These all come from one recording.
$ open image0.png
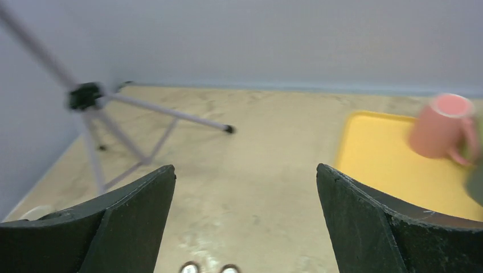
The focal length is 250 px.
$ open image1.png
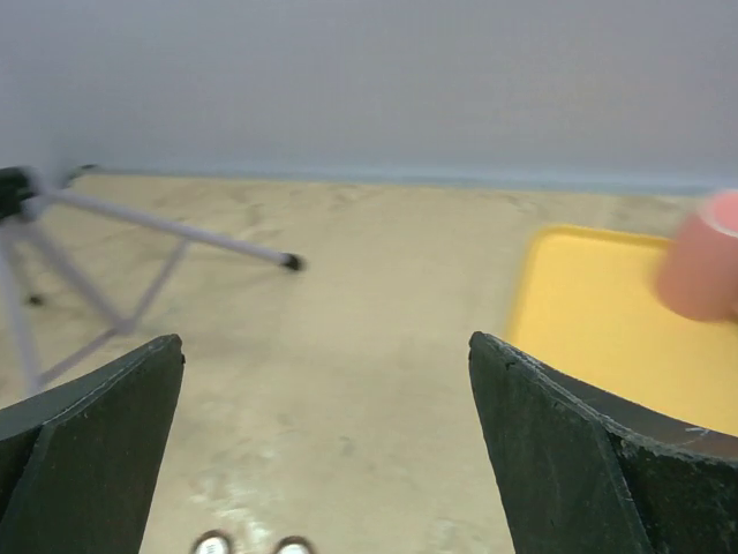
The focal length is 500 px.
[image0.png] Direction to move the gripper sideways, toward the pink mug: right.
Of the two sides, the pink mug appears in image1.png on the right.
